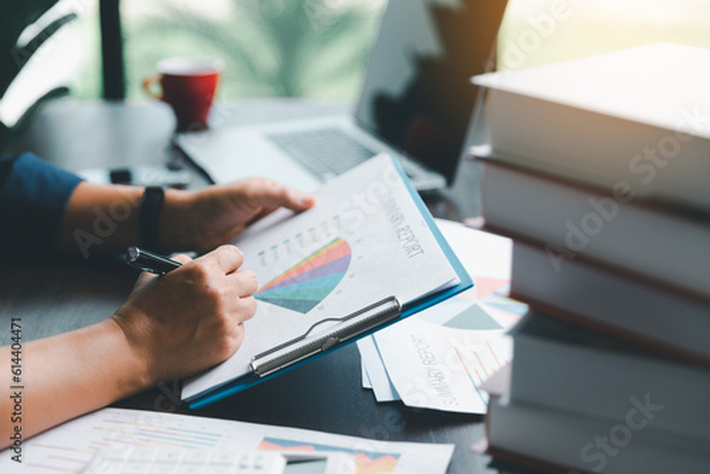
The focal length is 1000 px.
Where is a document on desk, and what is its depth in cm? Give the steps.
Pixel: (335, 267)
Endpoints: (182, 395), (423, 207)
Size in the image = √((423 - 182)² + (395 - 207)²) = 306 px
Physical size ≈ 23.3 cm
Depth = focal length · physical size / size in the image = 1000 · 23.3 / 306 = 76.1 cm
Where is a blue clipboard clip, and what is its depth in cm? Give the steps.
Pixel: (328, 338)
Endpoints: (252, 369), (399, 304)
Size in the image = √((399 - 252)² + (369 - 304)²) = 161 px
Physical size ≈ 11.2 cm
Depth = focal length · physical size / size in the image = 1000 · 11.2 / 161 = 69.6 cm
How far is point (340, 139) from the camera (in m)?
1.189
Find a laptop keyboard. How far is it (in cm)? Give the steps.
Pixel: (323, 151)
Endpoints: (267, 136), (374, 155)
Size in the image = √((374 - 267)² + (155 - 136)²) = 109 px
Physical size ≈ 12.4 cm
Depth = focal length · physical size / size in the image = 1000 · 12.4 / 109 = 113.8 cm
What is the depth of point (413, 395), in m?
0.715
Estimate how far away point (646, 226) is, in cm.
59.8
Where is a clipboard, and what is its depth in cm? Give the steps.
Pixel: (347, 324)
Endpoints: (188, 406), (452, 250)
Size in the image = √((452 - 188)² + (406 - 250)²) = 307 px
Physical size ≈ 21.4 cm
Depth = focal length · physical size / size in the image = 1000 · 21.4 / 307 = 69.7 cm
